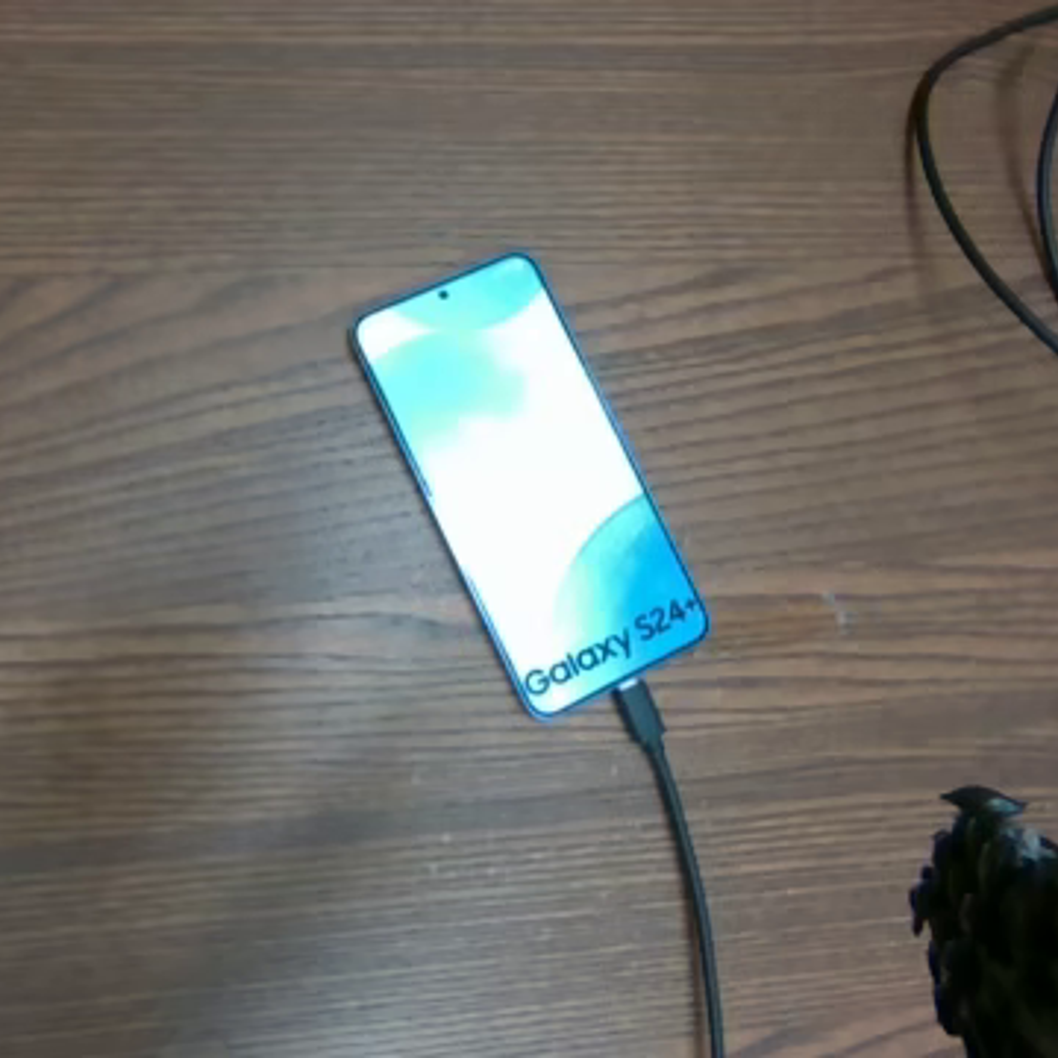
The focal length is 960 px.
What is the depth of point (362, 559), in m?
0.339
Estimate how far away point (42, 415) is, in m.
0.330
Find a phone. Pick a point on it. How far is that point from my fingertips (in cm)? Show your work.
Where the fingertips would meet: at (404, 869), depth ≈ 9.5 cm
Phone: at (506, 427), depth ≈ 34.3 cm
Ahead = object depth − fingertip depth = 34.3 − 9.5 = 24.8 cm
Right of the fingertips ≈ 3.4 cm
Down from the fingertips ≈ -7.1 cm
Total distance = √(ahead² + right² + down²) = √(24.8² + 3.4² + (-7.1)²) = 26.0 cm
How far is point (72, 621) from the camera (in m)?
0.322
